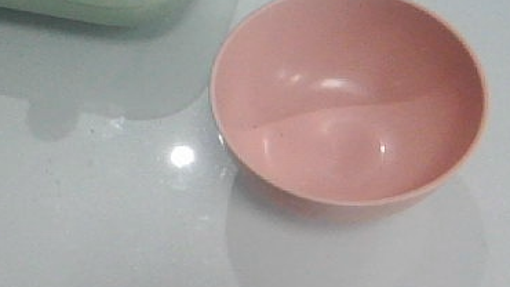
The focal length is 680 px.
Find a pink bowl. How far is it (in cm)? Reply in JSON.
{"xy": [349, 94], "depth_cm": 38.2}
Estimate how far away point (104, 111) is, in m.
0.41
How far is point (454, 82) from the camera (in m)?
0.34
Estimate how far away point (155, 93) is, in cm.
41.1
